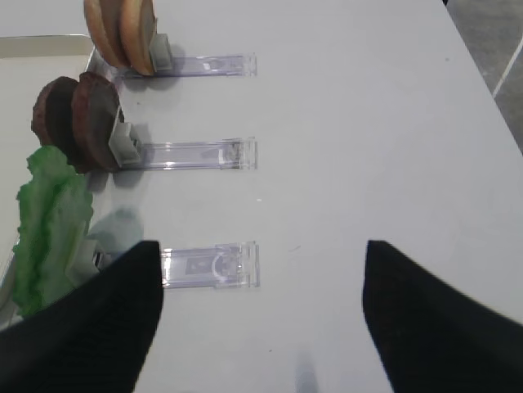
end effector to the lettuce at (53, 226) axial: 10.5 cm
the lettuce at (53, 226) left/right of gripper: Left
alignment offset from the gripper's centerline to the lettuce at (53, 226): 12.1 cm to the left, 4.1 cm down
